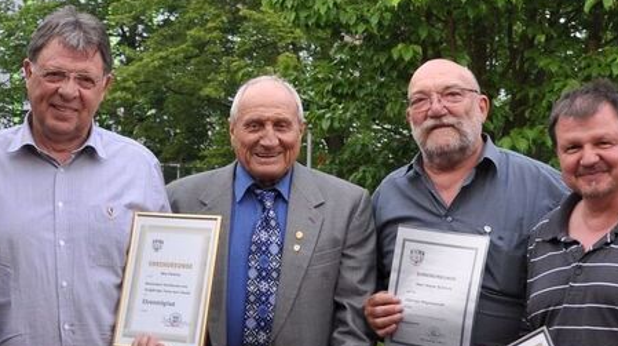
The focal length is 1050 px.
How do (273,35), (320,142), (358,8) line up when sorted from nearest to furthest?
(358,8) < (320,142) < (273,35)

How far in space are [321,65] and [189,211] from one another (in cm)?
692

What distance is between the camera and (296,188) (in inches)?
182

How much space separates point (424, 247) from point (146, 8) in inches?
910

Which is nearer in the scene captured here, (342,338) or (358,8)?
(342,338)

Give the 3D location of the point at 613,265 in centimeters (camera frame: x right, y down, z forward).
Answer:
(108, 33, 381)

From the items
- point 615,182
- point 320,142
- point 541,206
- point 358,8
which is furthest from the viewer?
point 320,142

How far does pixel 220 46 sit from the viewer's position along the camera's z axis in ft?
83.9

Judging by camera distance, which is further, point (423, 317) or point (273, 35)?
point (273, 35)

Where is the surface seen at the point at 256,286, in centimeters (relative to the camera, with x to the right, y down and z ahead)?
(-22, 48, 448)

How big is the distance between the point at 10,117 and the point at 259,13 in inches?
467

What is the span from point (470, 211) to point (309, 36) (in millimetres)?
6828

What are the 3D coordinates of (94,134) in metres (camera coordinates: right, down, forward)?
(-0.90, -0.16, 4.37)

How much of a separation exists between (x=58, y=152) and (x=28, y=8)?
27453mm

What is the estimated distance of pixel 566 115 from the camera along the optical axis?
4051mm

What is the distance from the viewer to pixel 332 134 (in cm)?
1176

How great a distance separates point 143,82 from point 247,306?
73.6 ft

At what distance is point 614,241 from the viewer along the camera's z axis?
387 centimetres

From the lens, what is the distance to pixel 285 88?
4.61 metres

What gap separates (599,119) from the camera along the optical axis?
3964 mm

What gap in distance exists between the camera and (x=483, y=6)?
997 cm

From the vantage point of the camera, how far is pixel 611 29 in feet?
34.4
